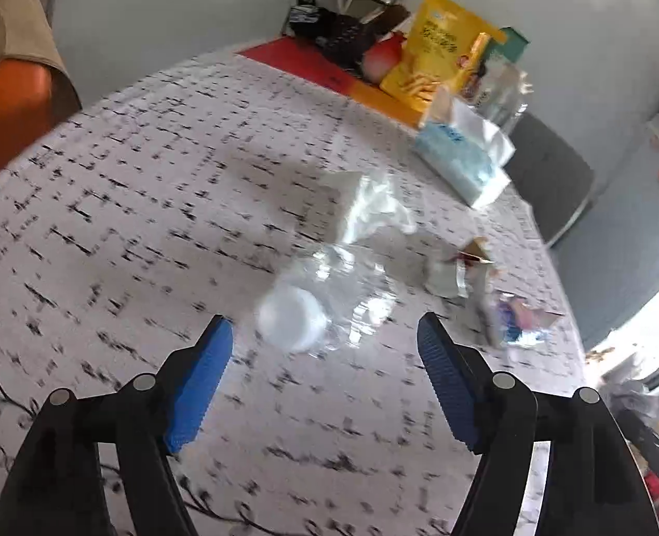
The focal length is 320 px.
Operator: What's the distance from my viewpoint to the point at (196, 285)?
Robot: 7.3 inches
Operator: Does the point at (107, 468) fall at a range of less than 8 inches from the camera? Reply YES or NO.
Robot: YES
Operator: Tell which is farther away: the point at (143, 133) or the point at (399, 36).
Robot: the point at (399, 36)
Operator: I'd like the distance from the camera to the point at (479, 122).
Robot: 15.3 inches
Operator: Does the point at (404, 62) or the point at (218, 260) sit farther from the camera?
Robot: the point at (404, 62)
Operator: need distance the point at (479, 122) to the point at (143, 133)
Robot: 16.8 inches
